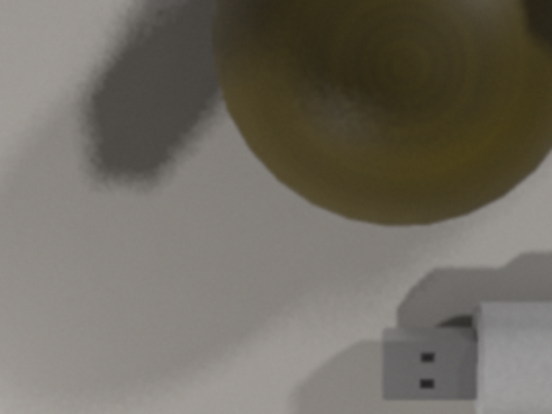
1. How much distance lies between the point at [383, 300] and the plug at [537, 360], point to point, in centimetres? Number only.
2
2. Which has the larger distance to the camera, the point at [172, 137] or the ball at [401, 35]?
point at [172, 137]
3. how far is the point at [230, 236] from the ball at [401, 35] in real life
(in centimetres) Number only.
5
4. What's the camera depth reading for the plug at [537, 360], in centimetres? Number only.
12
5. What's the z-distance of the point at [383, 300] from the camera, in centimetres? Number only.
14
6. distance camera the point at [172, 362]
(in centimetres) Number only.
14
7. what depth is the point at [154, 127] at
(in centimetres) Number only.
13
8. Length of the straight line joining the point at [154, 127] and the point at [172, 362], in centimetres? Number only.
3
